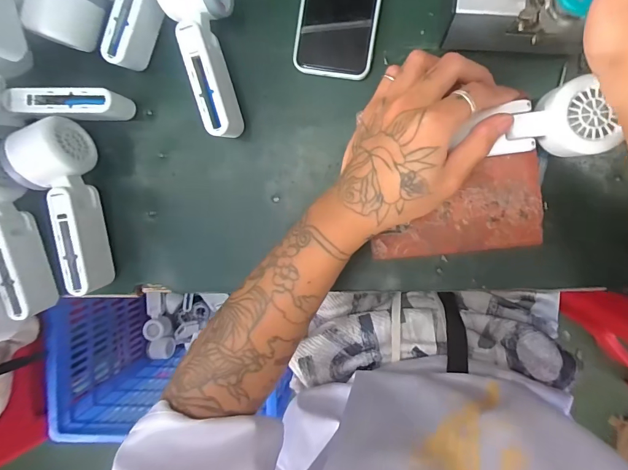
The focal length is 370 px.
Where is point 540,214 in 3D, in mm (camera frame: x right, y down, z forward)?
(188, -17, 290)

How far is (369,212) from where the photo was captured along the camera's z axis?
0.870 feet

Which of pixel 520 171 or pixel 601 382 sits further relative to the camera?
pixel 601 382

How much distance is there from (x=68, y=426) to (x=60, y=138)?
0.76m

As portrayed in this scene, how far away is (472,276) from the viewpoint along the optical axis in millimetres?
346

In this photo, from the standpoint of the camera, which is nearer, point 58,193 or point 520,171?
point 520,171

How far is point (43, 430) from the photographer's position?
890mm

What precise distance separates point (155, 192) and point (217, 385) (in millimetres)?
204

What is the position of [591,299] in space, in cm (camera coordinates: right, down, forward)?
(64.4, 14.9, 81.9)

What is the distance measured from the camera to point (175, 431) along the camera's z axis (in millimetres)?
302

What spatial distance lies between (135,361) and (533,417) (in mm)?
1046

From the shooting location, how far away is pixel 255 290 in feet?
1.01

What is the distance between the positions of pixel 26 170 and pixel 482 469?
45.9 centimetres

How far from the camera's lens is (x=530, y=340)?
0.48 meters

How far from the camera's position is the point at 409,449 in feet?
1.04

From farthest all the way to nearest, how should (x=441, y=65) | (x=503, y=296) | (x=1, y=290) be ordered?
1. (x=503, y=296)
2. (x=1, y=290)
3. (x=441, y=65)

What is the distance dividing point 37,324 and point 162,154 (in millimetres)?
628

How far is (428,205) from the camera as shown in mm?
262

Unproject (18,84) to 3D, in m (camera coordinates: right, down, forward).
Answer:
(-0.282, -0.148, 0.382)

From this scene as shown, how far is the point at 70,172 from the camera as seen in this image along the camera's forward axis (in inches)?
14.47

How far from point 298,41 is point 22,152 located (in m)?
0.27

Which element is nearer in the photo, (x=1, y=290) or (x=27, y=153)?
(x=27, y=153)

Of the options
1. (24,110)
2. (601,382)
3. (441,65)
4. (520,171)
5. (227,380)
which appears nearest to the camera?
(441,65)
